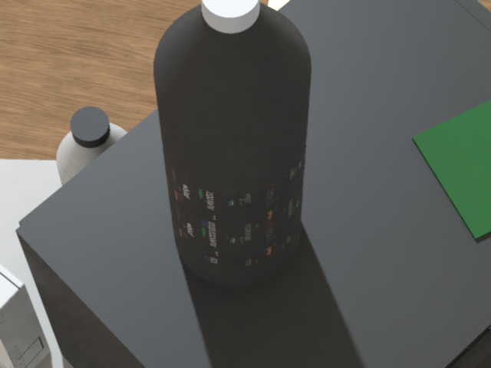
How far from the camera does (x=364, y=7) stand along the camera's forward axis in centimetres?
112.8

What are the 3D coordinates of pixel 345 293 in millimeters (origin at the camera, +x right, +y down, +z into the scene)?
(68, 74, 1035)

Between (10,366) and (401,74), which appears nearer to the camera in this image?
(401,74)

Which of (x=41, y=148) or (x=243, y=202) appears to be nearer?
(x=243, y=202)

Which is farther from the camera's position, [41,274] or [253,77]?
[41,274]

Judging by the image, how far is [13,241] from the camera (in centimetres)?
135.3

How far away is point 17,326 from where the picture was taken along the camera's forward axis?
1.205 metres

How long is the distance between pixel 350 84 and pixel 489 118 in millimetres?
103

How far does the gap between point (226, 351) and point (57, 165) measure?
0.278 metres

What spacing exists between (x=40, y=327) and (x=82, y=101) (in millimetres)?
1112

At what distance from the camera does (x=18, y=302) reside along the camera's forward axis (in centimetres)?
117.4

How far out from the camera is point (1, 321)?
3.841 feet

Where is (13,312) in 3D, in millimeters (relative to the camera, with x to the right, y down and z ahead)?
(-180, 100, 1179)

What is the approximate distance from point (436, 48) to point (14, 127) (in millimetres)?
1299

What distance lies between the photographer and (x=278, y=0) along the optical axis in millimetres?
1322

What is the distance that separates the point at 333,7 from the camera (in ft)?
3.701

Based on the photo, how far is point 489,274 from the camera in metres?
1.040
